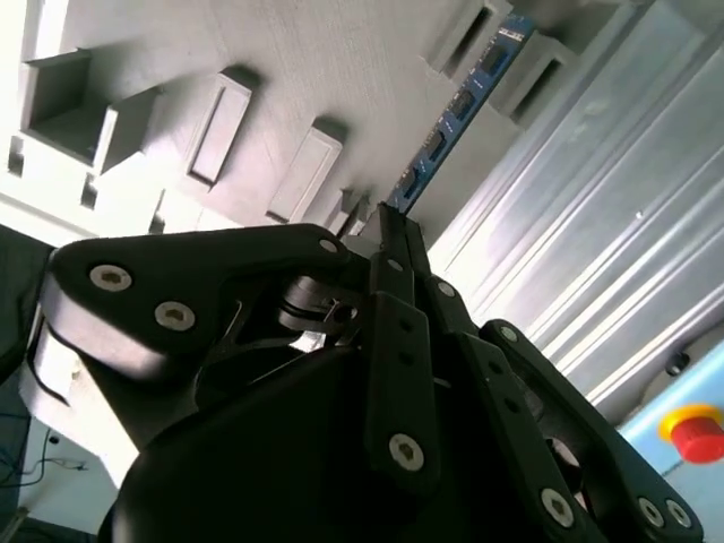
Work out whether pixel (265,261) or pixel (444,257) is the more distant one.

Pixel (444,257) is the farther one.

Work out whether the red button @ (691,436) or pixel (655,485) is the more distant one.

The red button @ (691,436) is the farther one.

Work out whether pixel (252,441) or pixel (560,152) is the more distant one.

Pixel (560,152) is the farther one.

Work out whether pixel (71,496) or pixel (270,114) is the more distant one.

Pixel (71,496) is the farther one.

